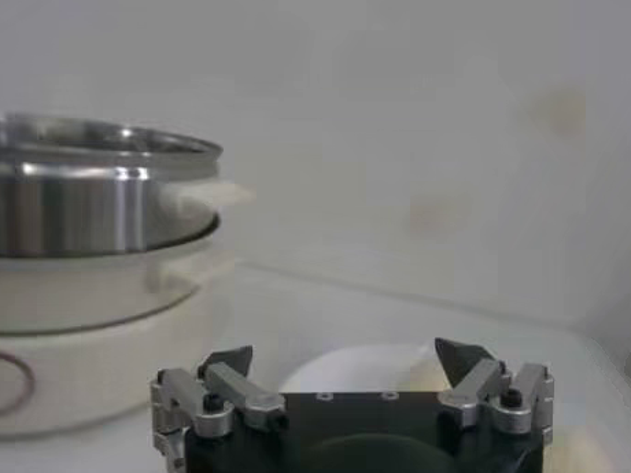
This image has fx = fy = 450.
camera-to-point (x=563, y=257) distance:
65.7 cm
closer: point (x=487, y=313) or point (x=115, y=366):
point (x=115, y=366)
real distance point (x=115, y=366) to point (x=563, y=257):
61.1 cm
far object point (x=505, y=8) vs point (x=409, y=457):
point (x=505, y=8)
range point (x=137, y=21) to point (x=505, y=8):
56.7 cm
